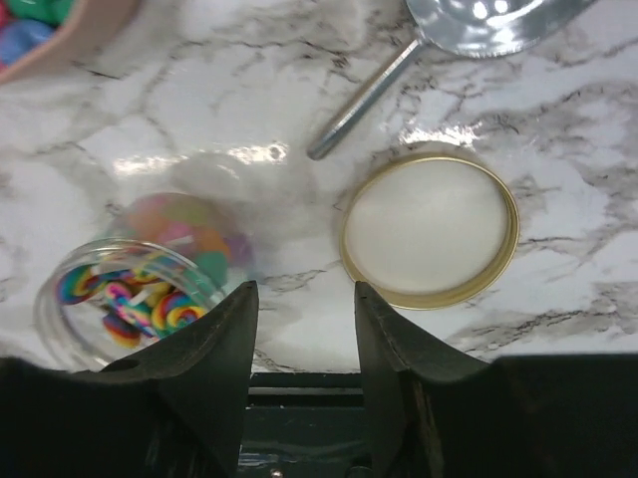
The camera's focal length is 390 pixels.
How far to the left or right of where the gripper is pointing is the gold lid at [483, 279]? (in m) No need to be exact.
0.09 meters to the right.
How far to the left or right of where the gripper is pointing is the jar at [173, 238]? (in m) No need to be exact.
0.06 meters to the left.
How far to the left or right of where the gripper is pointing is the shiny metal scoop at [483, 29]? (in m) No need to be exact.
0.07 meters to the right.
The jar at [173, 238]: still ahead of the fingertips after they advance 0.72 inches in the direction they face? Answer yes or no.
Yes.
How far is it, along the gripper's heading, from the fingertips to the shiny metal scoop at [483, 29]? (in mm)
80 millimeters.
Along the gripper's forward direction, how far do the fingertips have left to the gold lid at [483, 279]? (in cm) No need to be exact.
4 centimeters.
